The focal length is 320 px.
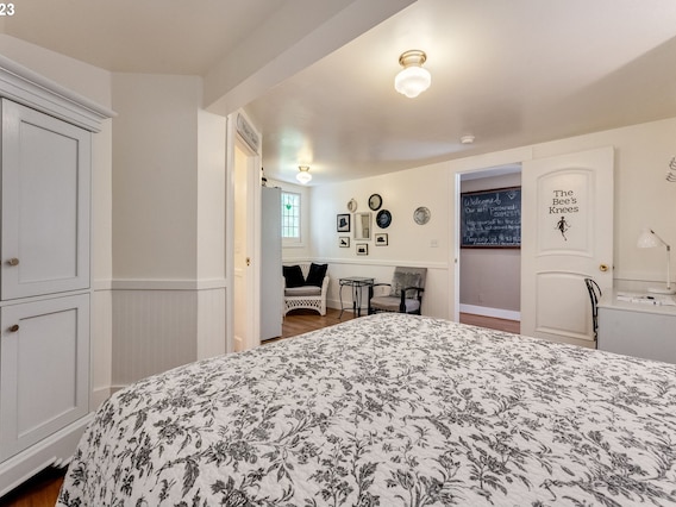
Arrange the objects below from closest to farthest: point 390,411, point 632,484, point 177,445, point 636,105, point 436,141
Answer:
point 632,484 < point 177,445 < point 390,411 < point 636,105 < point 436,141

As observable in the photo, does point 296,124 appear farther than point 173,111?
Yes

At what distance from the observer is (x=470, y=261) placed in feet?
17.8

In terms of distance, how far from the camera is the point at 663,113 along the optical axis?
105 inches

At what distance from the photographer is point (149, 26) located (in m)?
1.70

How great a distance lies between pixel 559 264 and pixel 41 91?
4.16m

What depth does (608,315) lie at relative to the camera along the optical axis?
2083 millimetres

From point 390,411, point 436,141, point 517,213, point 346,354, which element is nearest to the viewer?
point 390,411

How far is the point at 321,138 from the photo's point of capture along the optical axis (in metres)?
3.35

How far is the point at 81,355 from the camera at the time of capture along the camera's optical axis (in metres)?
1.70

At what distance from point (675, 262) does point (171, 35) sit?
420cm

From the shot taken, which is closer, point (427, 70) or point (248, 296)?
point (427, 70)

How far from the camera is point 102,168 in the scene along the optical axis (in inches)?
84.7

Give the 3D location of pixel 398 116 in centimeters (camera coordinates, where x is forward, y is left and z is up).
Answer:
(276, -52, 118)

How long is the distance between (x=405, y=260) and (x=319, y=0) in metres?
3.80

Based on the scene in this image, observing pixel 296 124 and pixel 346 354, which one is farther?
pixel 296 124

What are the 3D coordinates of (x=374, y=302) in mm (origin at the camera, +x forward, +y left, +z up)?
(4284, -487, -658)

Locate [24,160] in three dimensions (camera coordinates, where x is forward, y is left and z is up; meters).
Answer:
(1.44, 1.38, 0.41)

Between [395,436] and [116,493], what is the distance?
636 millimetres

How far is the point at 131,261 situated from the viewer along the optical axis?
221 cm

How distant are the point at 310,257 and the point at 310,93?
3.94 metres

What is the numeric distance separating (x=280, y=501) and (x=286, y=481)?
0.04 metres

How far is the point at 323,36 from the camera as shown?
1422 millimetres
